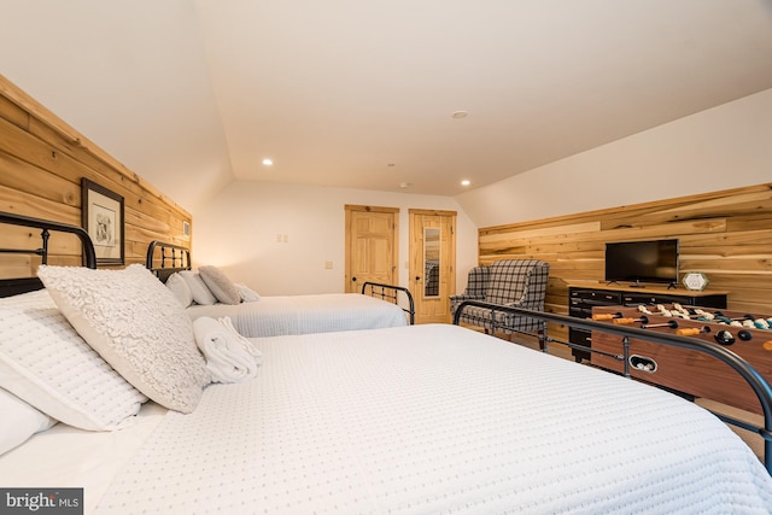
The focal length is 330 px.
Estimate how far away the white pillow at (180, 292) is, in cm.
241.6
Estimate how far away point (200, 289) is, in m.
2.692
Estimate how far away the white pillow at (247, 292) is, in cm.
316.9
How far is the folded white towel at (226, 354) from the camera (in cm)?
116.7
